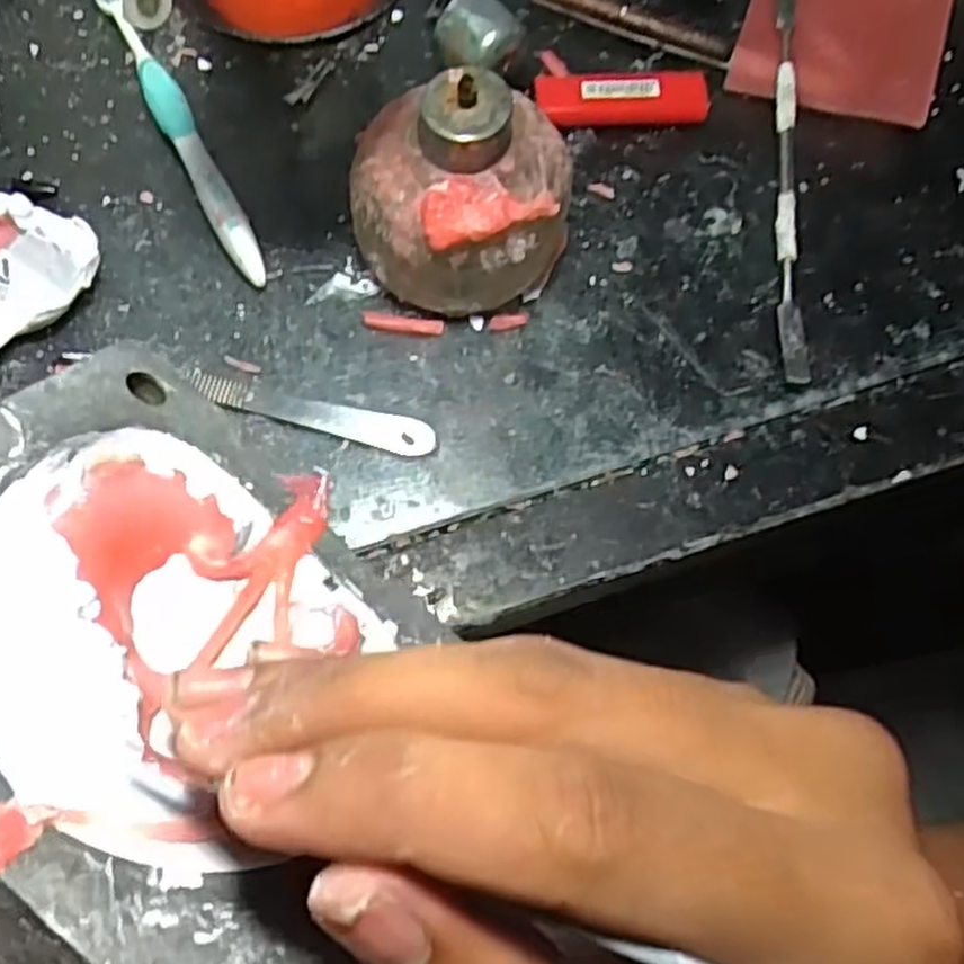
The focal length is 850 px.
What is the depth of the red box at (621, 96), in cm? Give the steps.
Edge pixels: (535, 101), (709, 97)
True size ≈ 6.9 cm
Size in the image = √((709 − 535)² + (101 − 97)²) = 174 px
Distance from the camera = focal length × true size ÷ size in the image = 850 × 6.9 ÷ 174 = 33.7 cm
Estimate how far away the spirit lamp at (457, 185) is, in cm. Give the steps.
Edge pixels: (461, 67), (461, 317)
True size ≈ 8.6 cm
Size in the image = 317 − 67 = 250 px
Distance from the camera = focal length × true size ÷ size in the image = 850 × 8.6 ÷ 250 = 29.2 cm
